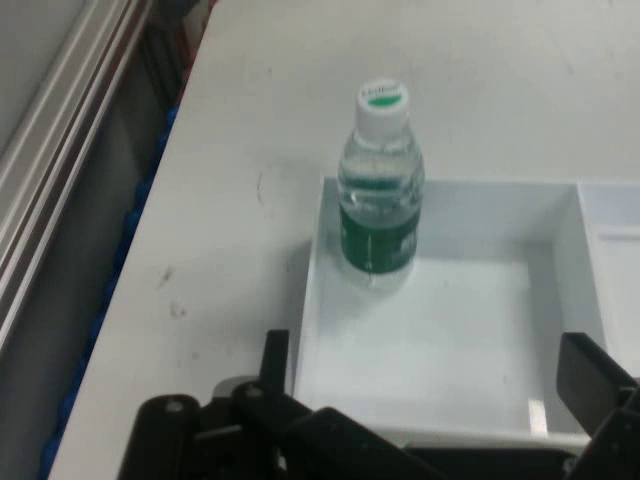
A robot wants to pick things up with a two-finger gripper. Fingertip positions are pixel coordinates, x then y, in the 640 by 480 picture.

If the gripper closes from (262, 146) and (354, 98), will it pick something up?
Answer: No

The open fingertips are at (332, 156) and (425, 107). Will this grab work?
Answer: Yes

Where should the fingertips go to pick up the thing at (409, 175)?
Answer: [[337, 141], [428, 142]]

